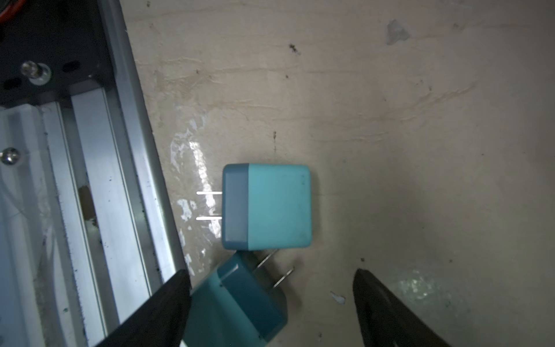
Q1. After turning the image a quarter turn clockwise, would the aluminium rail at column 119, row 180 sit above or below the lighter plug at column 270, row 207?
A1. above

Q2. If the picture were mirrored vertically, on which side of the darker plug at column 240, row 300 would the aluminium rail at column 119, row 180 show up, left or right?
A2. left

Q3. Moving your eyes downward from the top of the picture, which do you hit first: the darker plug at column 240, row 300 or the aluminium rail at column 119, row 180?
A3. the aluminium rail

